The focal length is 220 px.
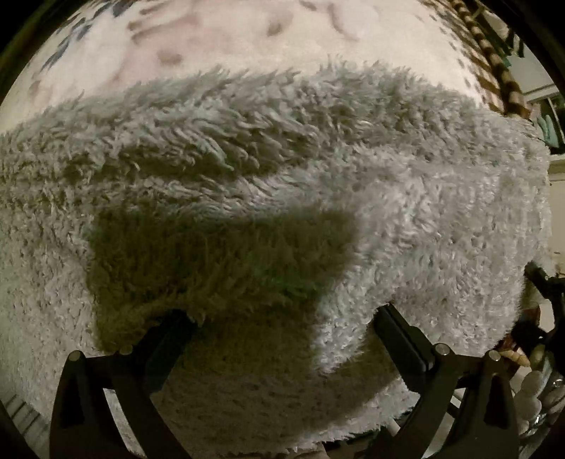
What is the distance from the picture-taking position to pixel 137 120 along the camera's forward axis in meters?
0.062

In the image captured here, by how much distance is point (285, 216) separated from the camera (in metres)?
0.077

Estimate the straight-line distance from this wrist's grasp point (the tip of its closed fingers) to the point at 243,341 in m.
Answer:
0.052

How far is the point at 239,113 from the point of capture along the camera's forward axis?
6.7 centimetres

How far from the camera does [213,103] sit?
0.216ft

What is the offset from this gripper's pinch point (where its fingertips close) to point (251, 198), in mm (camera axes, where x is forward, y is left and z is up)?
(-56, 11, 49)

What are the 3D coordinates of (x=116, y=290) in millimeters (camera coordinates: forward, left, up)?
(69, 71, -22)

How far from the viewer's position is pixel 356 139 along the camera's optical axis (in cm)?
7.6

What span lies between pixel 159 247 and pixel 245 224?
1.38 inches

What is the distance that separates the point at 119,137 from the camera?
0.061 m

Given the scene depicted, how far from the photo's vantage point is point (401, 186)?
8.1cm

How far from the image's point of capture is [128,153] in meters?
0.064

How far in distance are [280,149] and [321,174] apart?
18 millimetres

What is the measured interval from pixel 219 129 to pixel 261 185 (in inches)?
1.02

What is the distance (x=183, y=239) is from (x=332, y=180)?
2.37 inches

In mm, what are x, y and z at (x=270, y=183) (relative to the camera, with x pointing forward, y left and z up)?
(74, 5, 20)

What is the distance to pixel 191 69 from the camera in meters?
0.062

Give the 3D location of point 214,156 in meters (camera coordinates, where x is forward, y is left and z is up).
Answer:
(0.069, 0.024, 0.029)

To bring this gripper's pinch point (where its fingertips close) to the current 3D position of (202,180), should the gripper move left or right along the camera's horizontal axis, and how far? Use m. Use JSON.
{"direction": "left", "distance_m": 0.028}

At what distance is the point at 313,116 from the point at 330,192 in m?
0.030
